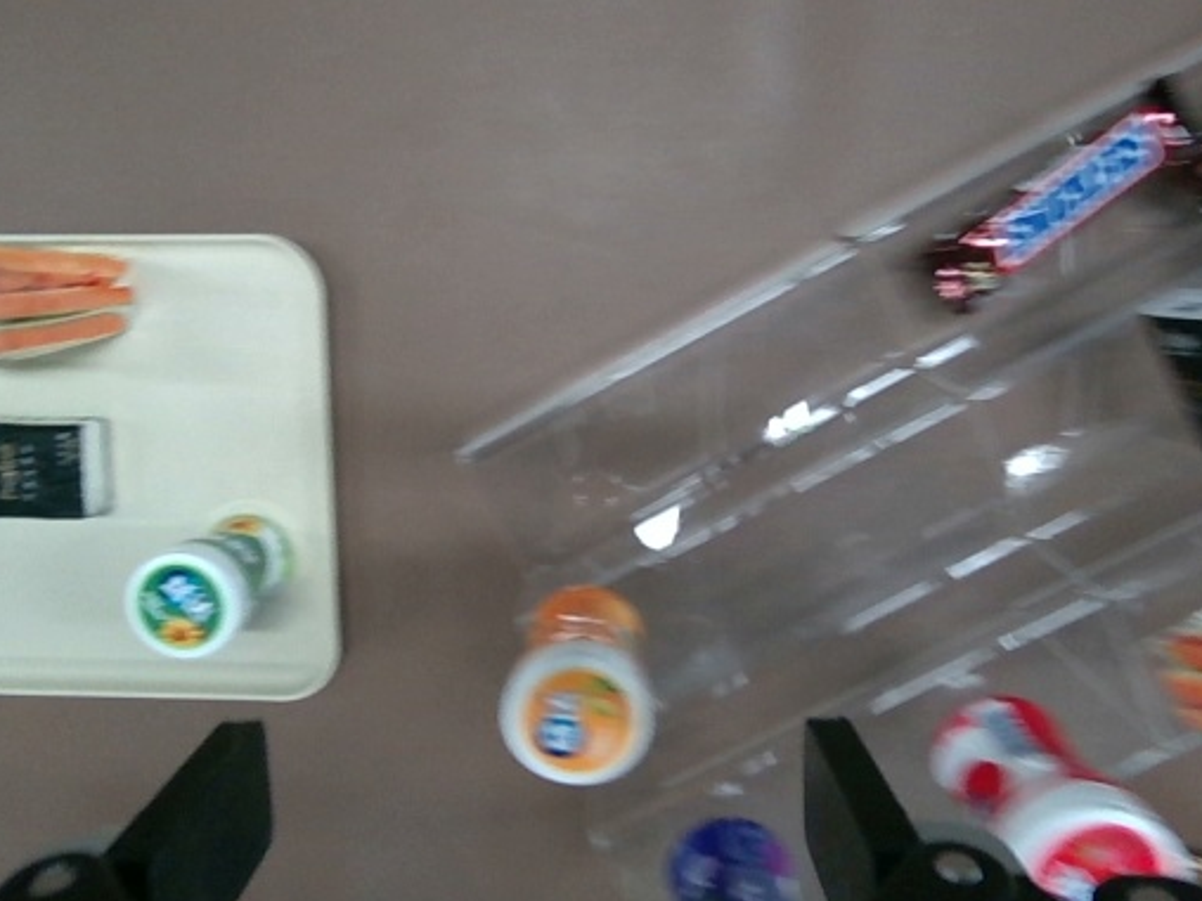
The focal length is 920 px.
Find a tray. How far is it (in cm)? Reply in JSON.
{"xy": [190, 365], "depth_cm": 51.0}
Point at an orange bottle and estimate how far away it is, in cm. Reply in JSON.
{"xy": [580, 705], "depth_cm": 34.8}
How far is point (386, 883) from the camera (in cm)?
55.4
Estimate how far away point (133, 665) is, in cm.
53.8
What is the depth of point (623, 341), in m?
0.502
